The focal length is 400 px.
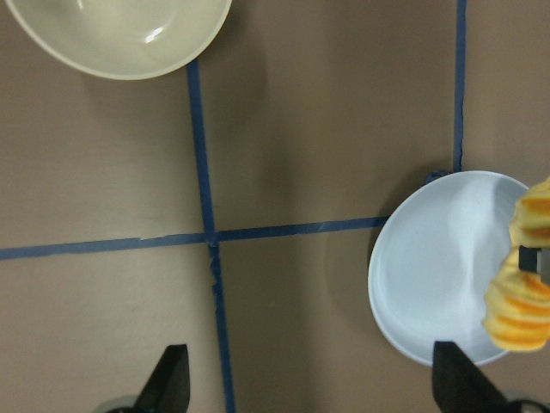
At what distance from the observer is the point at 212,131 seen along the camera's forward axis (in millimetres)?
385

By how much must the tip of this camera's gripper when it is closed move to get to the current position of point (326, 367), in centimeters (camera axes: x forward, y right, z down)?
(29.0, 4.4, 12.3)

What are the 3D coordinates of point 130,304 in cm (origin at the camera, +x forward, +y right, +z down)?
(41.3, -15.2, 9.9)

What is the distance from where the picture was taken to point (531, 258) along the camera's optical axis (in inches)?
11.25

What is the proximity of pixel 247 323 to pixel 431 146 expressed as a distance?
10.50 inches

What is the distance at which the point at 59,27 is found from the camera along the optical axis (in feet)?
1.04

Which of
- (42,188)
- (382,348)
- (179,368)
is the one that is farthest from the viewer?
(382,348)

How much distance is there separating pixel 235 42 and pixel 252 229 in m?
0.18

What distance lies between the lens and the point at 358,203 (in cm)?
41.3

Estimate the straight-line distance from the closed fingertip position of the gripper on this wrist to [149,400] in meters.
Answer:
0.07

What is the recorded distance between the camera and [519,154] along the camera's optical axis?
0.41 meters

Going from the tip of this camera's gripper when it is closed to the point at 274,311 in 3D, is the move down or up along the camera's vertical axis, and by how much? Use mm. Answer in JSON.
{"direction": "down", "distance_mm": 54}

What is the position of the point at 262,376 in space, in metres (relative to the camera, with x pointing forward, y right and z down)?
(0.444, -0.016, 0.187)

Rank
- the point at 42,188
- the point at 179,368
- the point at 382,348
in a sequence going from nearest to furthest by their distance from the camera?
the point at 179,368 → the point at 42,188 → the point at 382,348

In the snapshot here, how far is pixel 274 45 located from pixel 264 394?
37.0cm

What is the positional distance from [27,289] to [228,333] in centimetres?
20.7

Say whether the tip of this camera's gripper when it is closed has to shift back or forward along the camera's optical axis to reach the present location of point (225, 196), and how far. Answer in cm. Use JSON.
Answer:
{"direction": "forward", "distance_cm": 23.8}

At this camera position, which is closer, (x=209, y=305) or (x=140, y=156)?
(x=140, y=156)

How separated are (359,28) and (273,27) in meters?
0.08

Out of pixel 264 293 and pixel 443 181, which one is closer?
pixel 443 181

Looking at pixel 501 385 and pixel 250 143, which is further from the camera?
pixel 501 385

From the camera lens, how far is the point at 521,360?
0.47 meters

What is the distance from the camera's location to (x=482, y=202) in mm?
407

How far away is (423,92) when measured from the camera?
395mm

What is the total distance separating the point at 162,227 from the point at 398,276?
9.72 inches

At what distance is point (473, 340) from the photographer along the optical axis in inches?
16.86

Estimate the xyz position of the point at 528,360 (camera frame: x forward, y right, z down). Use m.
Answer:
(0.473, 0.300, 0.181)
